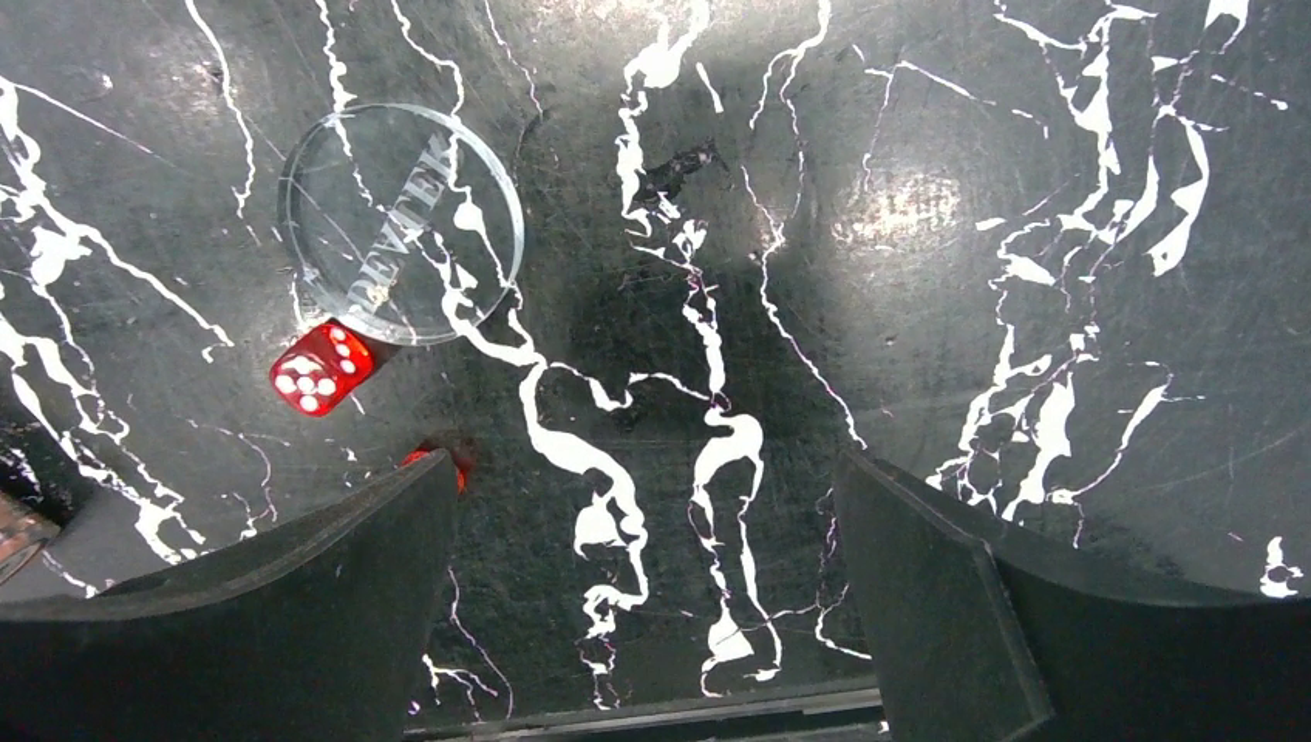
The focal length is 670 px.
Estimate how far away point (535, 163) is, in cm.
15.9
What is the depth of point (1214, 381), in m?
0.176
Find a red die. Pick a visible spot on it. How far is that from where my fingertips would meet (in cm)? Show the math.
Where the fingertips would meet: pixel (648, 464), depth: about 14.9 cm
Red die: pixel (325, 364), depth: about 16.6 cm
Ahead = object depth - fingertip depth = 16.6 - 14.9 = 1.7 cm
Right of the fingertips: about -8.0 cm
Down from the fingertips: about -2.2 cm
Straight-line distance = sqrt(ahead^2 + right^2 + down^2) = sqrt(1.7^2 + (-8.0)^2 + (-2.2)^2) = 8.5 cm
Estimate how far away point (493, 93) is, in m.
0.153
